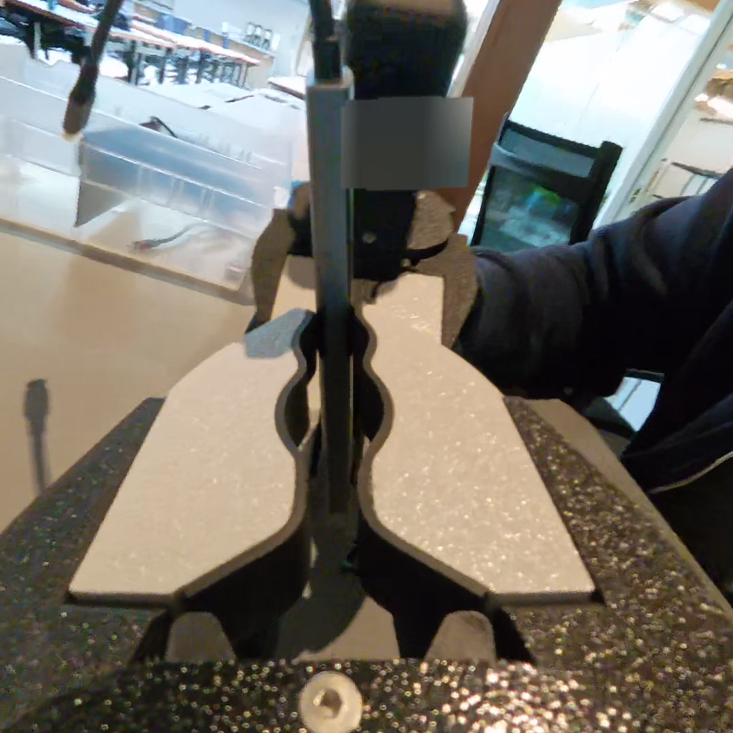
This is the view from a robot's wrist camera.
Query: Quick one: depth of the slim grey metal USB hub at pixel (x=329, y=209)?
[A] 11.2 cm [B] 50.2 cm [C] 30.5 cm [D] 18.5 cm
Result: A
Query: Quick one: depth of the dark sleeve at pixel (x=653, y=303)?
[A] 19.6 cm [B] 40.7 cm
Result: B
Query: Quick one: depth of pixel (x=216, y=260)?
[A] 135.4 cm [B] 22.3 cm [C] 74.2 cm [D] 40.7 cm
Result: D
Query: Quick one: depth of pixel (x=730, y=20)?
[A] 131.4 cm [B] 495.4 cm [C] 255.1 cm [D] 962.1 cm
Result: C
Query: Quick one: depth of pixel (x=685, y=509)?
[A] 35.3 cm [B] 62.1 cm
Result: A
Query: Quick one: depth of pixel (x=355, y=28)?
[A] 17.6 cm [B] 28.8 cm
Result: A
